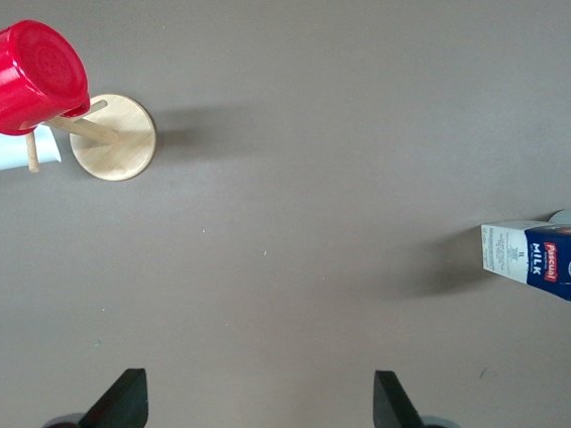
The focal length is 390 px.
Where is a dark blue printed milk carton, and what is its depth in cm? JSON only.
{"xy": [554, 257], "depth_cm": 44.9}
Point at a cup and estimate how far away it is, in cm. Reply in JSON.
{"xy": [22, 76], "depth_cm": 27.8}
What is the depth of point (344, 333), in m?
0.624
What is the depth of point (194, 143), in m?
0.584
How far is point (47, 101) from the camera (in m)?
0.298
